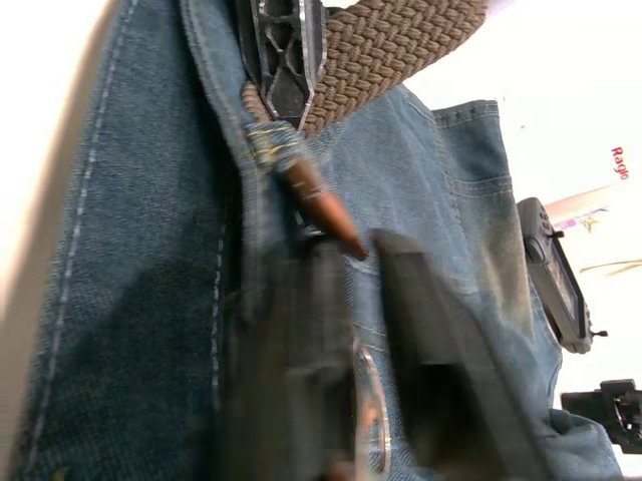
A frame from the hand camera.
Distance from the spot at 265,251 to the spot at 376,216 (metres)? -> About 0.117 m
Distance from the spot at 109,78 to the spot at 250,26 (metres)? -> About 0.047 m
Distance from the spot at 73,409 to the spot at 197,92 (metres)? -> About 0.085 m
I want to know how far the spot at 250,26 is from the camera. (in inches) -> About 4.8 in
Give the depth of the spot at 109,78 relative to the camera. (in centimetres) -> About 9.7 cm
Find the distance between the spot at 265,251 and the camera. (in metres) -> About 0.090 m
